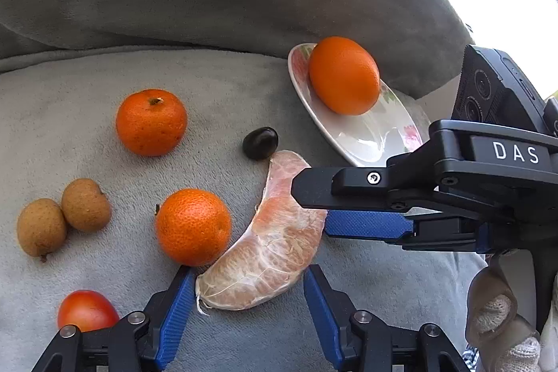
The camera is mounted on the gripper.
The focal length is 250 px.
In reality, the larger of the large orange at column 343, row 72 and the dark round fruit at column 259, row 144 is the large orange.
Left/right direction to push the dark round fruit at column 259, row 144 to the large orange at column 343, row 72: right.
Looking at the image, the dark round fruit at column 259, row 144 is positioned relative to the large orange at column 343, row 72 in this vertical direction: down.
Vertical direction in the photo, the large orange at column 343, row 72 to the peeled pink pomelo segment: down.
